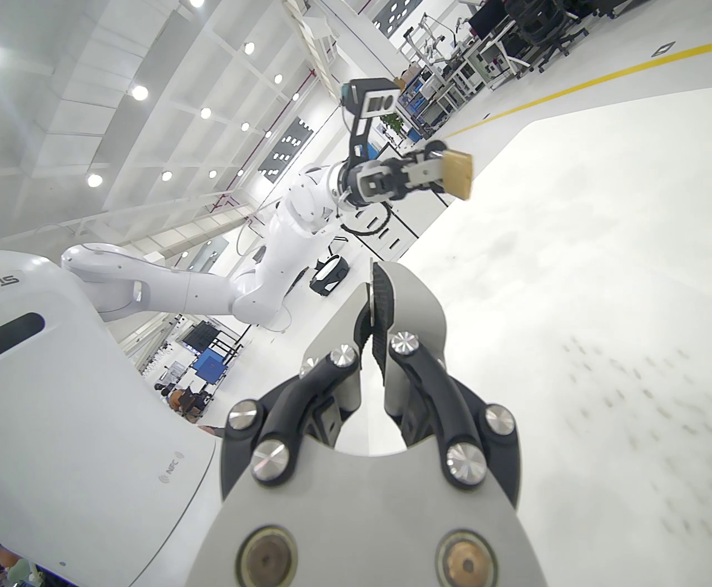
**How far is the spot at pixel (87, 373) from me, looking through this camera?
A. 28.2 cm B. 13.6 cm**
A

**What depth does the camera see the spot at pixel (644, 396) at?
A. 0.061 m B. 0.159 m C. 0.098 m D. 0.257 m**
B

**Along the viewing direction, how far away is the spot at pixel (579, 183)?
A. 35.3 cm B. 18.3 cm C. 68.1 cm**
A

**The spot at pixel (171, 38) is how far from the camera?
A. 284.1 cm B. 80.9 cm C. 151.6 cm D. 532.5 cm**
A

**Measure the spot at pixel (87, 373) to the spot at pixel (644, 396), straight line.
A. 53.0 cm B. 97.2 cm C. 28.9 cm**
A

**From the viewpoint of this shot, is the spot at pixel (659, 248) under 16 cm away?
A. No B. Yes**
A

